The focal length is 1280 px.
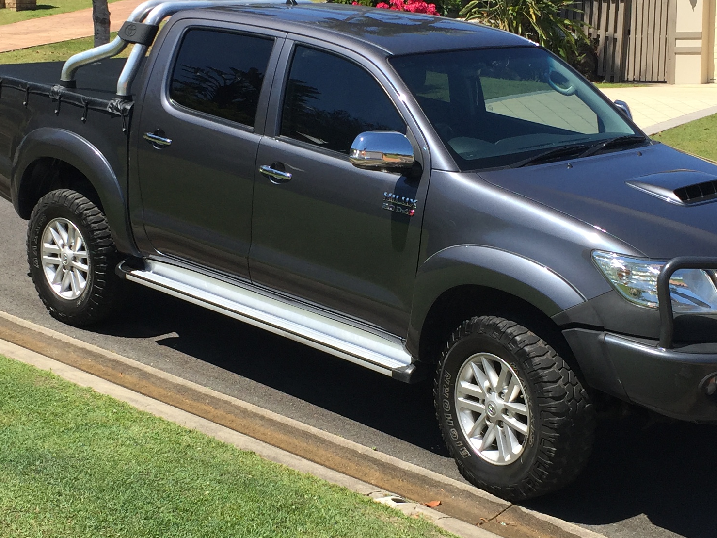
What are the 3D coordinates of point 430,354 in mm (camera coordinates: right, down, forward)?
(337, 401, 6018)

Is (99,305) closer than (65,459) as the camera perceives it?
No

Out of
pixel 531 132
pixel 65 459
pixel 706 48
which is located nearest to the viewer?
pixel 65 459

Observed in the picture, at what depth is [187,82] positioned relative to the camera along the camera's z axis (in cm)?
702

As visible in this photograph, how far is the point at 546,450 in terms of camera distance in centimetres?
536

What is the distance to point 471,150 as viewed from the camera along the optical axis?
6.02 m

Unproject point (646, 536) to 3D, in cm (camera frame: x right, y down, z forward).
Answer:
(123, 114, 548)

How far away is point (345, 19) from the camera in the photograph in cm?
693

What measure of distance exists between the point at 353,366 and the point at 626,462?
6.03 ft

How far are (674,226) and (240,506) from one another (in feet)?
7.02

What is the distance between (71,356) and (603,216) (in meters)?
3.27

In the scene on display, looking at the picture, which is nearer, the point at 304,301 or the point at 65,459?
the point at 65,459

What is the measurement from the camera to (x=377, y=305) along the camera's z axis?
6075mm

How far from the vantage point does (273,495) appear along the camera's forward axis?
5.19 metres

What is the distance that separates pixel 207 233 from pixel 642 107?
12497 mm

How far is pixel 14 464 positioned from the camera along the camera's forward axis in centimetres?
521

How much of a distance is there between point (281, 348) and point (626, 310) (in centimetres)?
301

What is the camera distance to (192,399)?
6621 mm

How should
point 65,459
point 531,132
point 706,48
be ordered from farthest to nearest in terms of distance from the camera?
point 706,48
point 531,132
point 65,459

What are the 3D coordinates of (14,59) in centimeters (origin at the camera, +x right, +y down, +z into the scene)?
(-576, -350, 2138)

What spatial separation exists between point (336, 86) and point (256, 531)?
2.50 meters

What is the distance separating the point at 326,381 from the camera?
721 centimetres
